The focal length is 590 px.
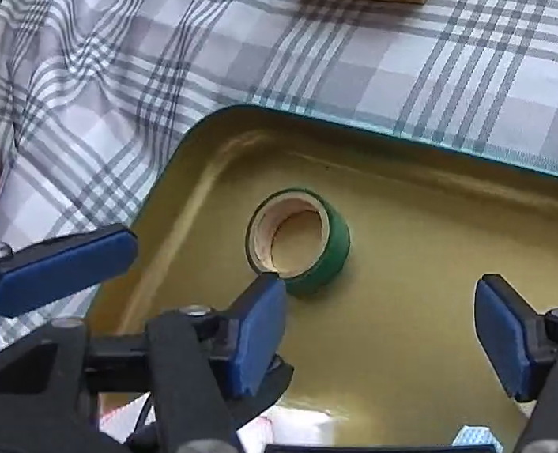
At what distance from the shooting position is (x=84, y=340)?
0.091m

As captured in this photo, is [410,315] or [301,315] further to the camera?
[301,315]

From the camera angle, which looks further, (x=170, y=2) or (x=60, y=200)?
(x=170, y=2)

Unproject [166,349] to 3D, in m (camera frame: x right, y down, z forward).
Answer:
(-0.018, 0.019, 0.089)

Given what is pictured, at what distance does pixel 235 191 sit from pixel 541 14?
18.9 cm

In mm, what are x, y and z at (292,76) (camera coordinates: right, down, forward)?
(7, -85, 330)

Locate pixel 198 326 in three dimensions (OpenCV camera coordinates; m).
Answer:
(-0.014, 0.018, 0.103)

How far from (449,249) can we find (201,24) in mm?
228

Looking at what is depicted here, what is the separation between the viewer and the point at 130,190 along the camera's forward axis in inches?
14.84

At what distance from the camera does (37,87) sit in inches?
15.08

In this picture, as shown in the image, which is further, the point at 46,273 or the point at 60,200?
the point at 60,200

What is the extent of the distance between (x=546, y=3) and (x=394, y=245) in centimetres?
14.8

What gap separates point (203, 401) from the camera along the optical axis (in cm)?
7.4

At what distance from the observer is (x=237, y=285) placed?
0.299 metres

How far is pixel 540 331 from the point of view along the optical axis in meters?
0.093

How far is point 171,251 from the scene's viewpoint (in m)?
0.330

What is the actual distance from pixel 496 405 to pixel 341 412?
6.8 cm

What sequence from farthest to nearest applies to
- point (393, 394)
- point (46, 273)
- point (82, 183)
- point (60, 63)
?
point (60, 63) → point (82, 183) → point (393, 394) → point (46, 273)

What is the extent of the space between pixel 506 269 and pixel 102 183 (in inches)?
9.83

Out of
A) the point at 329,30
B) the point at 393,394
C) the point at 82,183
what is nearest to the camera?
the point at 393,394

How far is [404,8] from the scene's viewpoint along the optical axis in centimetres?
30.7

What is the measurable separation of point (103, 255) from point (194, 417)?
135 millimetres

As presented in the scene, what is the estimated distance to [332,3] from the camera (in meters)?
0.338
